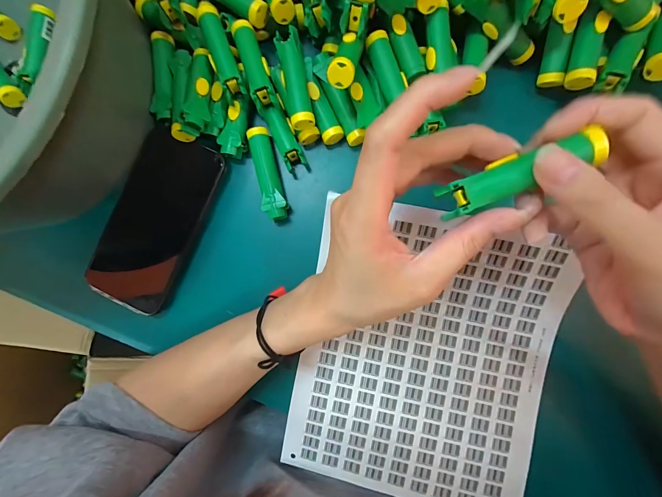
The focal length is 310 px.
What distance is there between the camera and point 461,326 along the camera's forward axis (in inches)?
10.65

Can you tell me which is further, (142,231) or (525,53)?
(142,231)

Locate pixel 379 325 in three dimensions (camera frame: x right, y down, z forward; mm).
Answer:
(44, 69, 276)

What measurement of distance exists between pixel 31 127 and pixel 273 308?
16.9cm

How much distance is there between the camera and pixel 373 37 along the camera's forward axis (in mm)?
249

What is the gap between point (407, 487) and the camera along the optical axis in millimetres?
272

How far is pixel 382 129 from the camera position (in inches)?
5.17

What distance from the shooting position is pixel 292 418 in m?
0.283

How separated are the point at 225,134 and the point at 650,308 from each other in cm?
30.4

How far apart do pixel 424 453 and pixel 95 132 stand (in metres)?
0.368

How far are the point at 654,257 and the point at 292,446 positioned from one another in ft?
0.963

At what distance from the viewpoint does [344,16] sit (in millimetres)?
234

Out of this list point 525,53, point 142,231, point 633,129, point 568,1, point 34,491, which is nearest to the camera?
point 633,129

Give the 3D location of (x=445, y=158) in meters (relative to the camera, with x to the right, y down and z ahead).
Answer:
(0.060, -0.047, 0.163)

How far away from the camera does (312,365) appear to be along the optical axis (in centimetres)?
28.1

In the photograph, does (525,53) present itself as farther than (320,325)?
Yes

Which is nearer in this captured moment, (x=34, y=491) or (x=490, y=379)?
(x=34, y=491)

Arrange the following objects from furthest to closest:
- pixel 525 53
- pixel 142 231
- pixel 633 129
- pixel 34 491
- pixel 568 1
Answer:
1. pixel 142 231
2. pixel 525 53
3. pixel 568 1
4. pixel 34 491
5. pixel 633 129

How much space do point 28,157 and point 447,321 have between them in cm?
30.3

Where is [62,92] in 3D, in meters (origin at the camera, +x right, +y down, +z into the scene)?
(-0.139, -0.081, 0.161)

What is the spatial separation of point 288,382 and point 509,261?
216 mm

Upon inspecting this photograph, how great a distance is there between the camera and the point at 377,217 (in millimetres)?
149

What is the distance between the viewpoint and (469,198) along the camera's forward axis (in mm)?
159
